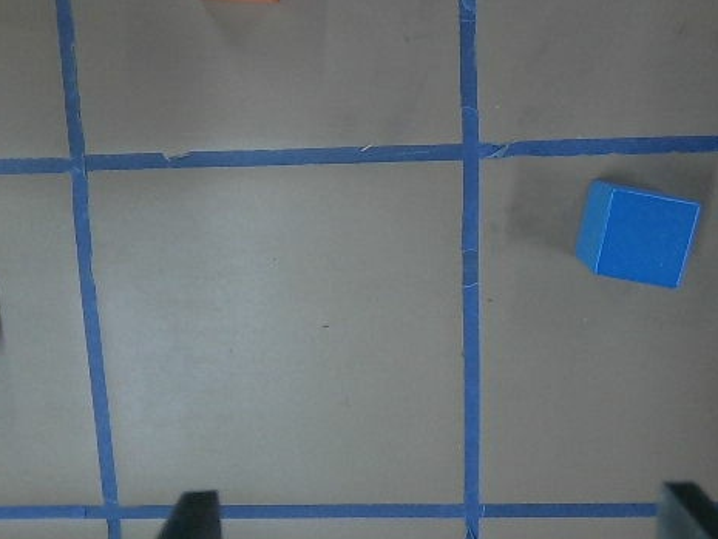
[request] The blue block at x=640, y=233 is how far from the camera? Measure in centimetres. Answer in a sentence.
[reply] The blue block at x=640, y=233 is at a depth of 39.3 centimetres.
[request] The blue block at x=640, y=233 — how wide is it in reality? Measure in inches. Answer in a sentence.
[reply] Edge to edge, the blue block at x=640, y=233 spans 2.5 inches.
